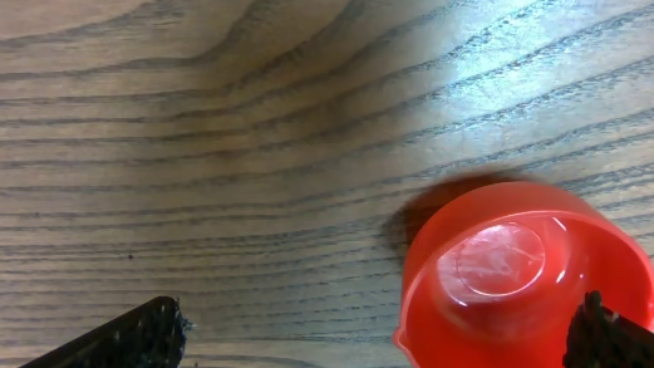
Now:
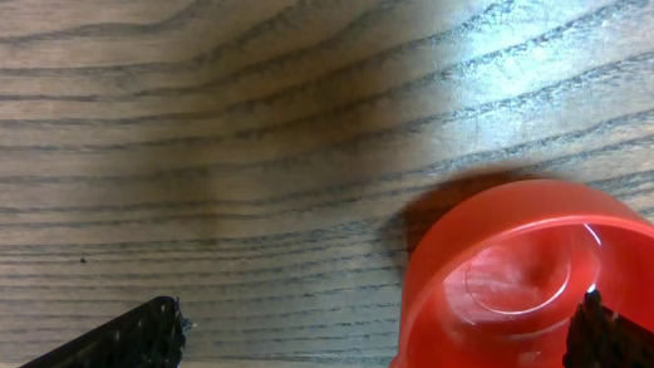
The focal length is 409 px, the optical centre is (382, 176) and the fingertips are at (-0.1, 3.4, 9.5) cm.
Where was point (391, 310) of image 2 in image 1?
[394, 295]
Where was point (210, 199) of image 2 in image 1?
[239, 202]
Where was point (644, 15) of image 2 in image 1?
[599, 43]
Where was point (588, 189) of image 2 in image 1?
[557, 188]
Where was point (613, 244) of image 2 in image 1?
[577, 236]
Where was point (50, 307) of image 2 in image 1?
[102, 297]
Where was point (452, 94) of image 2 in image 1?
[441, 111]
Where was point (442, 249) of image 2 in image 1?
[433, 239]
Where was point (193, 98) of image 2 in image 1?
[224, 118]
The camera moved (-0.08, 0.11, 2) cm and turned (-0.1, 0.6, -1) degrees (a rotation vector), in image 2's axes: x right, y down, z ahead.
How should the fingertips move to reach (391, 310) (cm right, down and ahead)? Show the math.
In image 1: (394, 295)
Lens distortion: small
Corrected for the turn = (394, 295) rotated by (0.1, -0.6, 1) degrees = (388, 294)
Parallax in y = 294 - 310 = -16 px
Pixels from centre = 294 - 176 = 118 px
Depth = (focal length · move down - pixels from centre · move ahead) / parallax = (409 · 0.11 - 118 · 2) / (-16) = (44.99 - 236) / (-16) = -191.01 / (-16) = 11.9 cm
Right of the camera = (x - centre x) · depth / focal length = (391 - 382) · 11.9 / 409 = 0.3 cm
Down from the camera = (y - centre y) · depth / focal length = (310 - 176) · 11.9 / 409 = 3.9 cm
Offset = (right, down, depth) - fingertips = (0.3, 3.9, 11.9) - (-0.1, 3.4, 9.5) = (0.4, 0.5, 2.4) cm
Is that point where the fingertips would close? no
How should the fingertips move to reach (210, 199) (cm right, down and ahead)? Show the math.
In image 1: (239, 202)
Lens distortion: small
Corrected for the turn = (239, 202) rotated by (0.1, -0.6, 1) degrees = (234, 199)
Parallax in x = 234 - 210 = 24 px
Pixels from centre = 234 - 382 = -148 px
Depth = (focal length · move right - pixels from centre · move ahead) / parallax = (409 · (-0.08) - (-148) · 2) / 24 = (-32.72 - (-296)) / 24 = 263.28 / 24 = 11.0 cm
Right of the camera = (x - centre x) · depth / focal length = (210 - 382) · 11.0 / 409 = -4.6 cm
Down from the camera = (y - centre y) · depth / focal length = (199 - 176) · 11.0 / 409 = 0.6 cm
Offset = (right, down, depth) - fingertips = (-4.6, 0.6, 11.0) - (-0.1, 3.4, 9.5) = (-4.5, -2.8, 1.5) cm
Is that point where the fingertips would close? no
